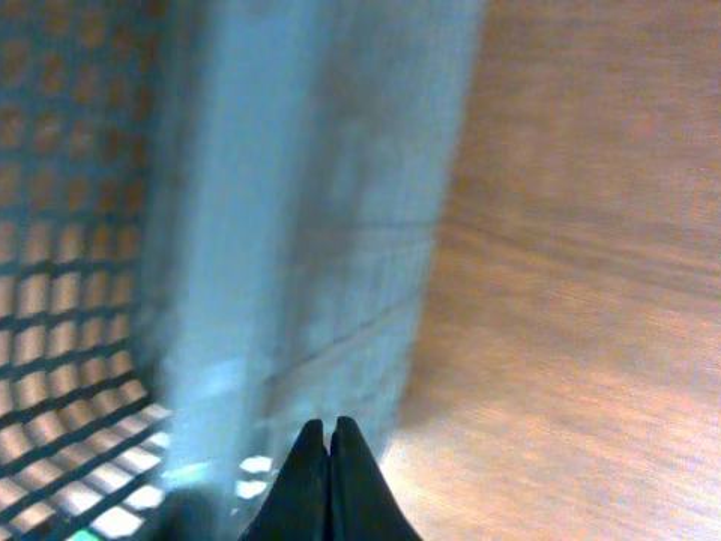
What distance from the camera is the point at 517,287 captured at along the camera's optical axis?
0.32 meters

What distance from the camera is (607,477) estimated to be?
303 mm

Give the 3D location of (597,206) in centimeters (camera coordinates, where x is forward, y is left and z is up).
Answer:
(29.6, -14.0, 3.8)

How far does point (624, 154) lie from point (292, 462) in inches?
11.23

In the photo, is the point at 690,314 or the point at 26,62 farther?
the point at 690,314

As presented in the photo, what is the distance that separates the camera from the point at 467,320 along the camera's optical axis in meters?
0.33

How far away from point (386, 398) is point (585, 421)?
0.12 metres

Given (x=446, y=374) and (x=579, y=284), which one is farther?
(x=446, y=374)

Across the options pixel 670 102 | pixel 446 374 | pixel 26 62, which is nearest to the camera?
pixel 26 62

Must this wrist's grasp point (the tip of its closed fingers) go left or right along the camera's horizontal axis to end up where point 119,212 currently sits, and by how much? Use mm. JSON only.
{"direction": "left", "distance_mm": 142}

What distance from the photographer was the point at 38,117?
0.787 feet

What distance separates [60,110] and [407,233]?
0.21m

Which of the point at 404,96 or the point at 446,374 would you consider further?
the point at 446,374

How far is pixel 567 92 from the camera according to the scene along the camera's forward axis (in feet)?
0.98

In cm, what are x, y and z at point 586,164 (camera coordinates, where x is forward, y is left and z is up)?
(29.6, -13.4, 6.3)

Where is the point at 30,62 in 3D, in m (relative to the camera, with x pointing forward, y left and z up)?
(0.232, 0.164, 0.103)

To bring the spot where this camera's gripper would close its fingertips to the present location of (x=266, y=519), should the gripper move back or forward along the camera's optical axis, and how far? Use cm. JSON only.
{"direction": "back", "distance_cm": 3.5}

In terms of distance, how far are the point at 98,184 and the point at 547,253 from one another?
273 mm

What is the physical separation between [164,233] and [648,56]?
311 millimetres

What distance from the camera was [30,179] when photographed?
0.796 feet

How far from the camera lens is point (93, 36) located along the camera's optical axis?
10.10 inches

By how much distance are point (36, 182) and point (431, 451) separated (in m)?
0.30

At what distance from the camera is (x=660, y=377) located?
0.29 meters

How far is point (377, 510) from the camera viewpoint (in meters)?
0.06

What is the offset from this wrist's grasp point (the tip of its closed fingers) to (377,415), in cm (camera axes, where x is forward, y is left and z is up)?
(23.7, -1.7, -6.4)

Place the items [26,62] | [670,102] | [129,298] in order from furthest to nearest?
[129,298] → [670,102] → [26,62]

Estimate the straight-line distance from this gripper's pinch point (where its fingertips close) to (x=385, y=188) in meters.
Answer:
0.21
